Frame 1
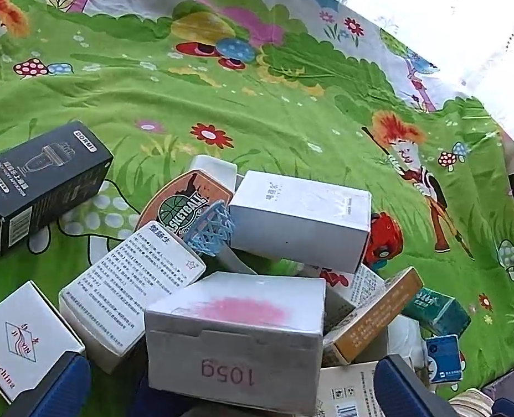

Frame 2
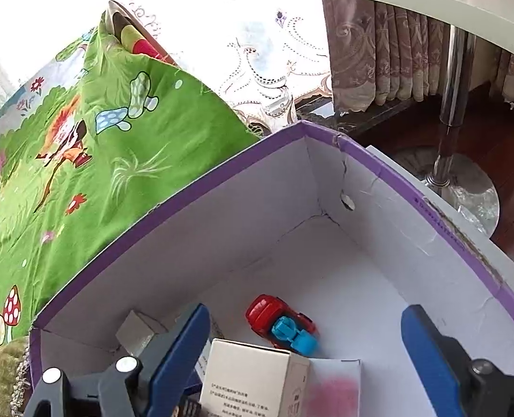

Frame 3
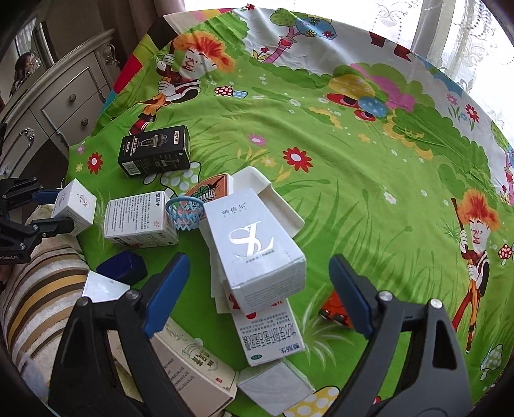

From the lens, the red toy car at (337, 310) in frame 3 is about 4.8 inches away.
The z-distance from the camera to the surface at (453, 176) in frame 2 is 31.5 inches.
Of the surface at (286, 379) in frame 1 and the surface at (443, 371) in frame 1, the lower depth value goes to the surface at (286, 379) in frame 1.
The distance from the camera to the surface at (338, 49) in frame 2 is 29.4 inches.
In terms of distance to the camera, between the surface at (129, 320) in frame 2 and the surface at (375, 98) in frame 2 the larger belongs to the surface at (375, 98) in frame 2.
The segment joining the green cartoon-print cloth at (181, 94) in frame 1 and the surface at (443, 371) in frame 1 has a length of 13.3 inches.
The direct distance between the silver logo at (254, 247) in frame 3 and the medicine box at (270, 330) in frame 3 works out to 2.4 inches.
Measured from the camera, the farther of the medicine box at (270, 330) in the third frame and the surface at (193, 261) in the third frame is the surface at (193, 261) in the third frame.
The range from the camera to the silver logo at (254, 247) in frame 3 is 4.2 inches.
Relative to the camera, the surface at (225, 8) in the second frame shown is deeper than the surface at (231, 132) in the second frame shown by 14.0 inches.
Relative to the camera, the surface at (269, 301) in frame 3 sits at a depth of 4.1 inches.
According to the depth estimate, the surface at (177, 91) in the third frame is 11.7 inches from the camera.
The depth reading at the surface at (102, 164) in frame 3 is 8.4 inches.
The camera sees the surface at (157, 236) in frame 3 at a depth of 6.1 inches.
